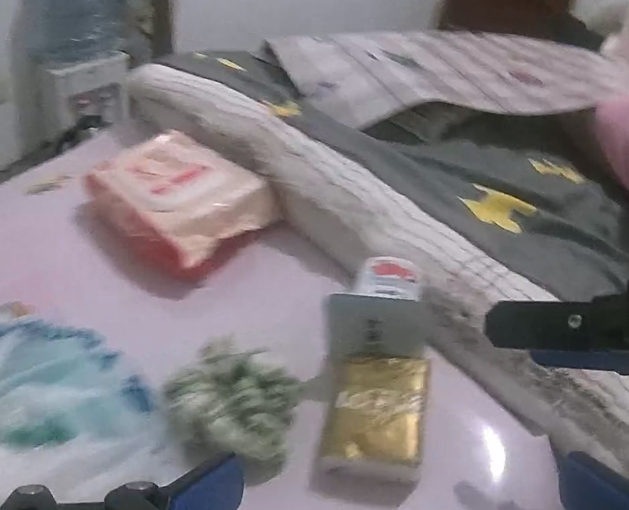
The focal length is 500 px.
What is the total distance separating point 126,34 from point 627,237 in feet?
5.38

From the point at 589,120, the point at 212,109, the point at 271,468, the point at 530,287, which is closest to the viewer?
the point at 271,468

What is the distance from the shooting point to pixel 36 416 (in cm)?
20.2

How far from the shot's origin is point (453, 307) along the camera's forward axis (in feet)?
1.09

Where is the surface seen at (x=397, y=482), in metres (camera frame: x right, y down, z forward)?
(0.045, 0.128, 0.258)

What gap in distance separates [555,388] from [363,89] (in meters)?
0.41

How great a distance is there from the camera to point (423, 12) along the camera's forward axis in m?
2.61

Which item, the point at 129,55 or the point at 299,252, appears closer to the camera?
the point at 299,252

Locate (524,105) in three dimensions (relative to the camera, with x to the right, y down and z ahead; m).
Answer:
(0.264, -0.206, 0.598)

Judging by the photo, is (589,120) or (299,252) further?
(589,120)

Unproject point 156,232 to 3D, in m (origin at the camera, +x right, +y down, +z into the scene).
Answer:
(-0.126, -0.021, 0.386)

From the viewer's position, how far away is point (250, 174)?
1.441 feet

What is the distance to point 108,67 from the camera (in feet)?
4.85

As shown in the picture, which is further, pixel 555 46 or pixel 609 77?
pixel 555 46

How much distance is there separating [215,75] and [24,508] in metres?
0.56

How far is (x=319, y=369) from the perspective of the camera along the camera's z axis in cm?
32.7

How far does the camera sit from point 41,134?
1.63m

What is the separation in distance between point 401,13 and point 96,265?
2562 millimetres

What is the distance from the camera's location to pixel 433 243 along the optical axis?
35.8 centimetres

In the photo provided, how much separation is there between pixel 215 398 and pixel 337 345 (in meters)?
0.08

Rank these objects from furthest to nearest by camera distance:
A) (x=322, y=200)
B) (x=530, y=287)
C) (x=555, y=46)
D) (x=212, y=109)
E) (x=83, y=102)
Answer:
(x=83, y=102) > (x=555, y=46) > (x=212, y=109) > (x=322, y=200) > (x=530, y=287)

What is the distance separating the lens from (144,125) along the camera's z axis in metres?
0.63

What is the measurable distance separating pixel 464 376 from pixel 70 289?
12.89 inches
